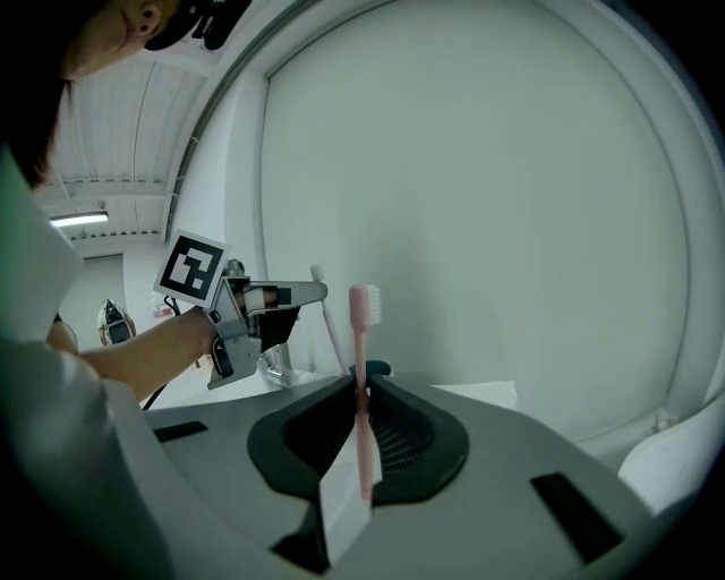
For my depth test, please say which of the spot at column 499, row 271 and the pink plastic toothbrush at column 365, row 309 is the farther object. Answer: The spot at column 499, row 271.
For my depth test, please say which of the spot at column 236, row 280 and the spot at column 334, row 190 is the farther object. Answer: The spot at column 334, row 190.
For my depth test, please say which of the spot at column 387, row 173 and the spot at column 247, row 176 is the farther object. Answer: The spot at column 247, row 176.
I want to know how far the spot at column 222, row 192 is from the camera. I need it in inches. Answer: 19.9in.
